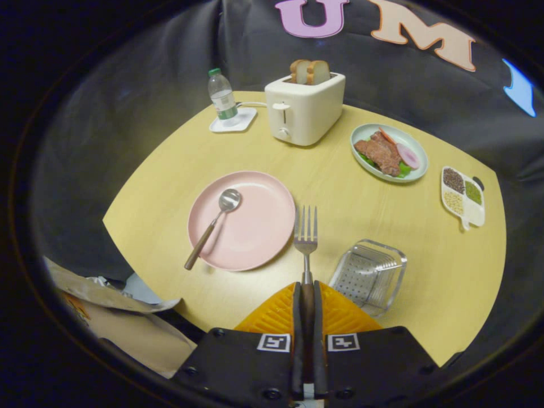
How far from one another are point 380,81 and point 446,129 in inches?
12.33

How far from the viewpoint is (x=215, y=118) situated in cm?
58.5

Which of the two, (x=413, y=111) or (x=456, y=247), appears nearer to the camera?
(x=456, y=247)

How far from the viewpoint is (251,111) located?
21.60 inches

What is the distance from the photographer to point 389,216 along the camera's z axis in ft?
0.996

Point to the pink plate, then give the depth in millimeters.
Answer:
(262, 227), 339 millimeters

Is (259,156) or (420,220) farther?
(259,156)

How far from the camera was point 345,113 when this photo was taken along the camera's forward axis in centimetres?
48.3

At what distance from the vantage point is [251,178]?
38.5 centimetres

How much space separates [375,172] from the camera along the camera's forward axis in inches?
13.23

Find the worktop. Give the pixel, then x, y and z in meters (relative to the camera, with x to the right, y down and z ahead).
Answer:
(341, 186), at (0.140, -0.042, 0.358)

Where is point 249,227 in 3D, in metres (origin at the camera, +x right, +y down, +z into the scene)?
(-0.043, 0.050, 0.345)

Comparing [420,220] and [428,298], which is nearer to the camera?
[428,298]

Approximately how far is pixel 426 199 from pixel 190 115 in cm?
109.6

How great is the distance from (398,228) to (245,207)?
0.991 ft

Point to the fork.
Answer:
(306, 238)

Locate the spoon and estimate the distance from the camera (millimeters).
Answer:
(215, 224), 342 millimeters

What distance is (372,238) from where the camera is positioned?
292 millimetres

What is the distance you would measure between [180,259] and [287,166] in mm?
329

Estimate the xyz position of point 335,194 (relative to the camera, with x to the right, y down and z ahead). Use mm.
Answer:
(125, -23, 352)

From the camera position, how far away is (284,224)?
0.329 metres
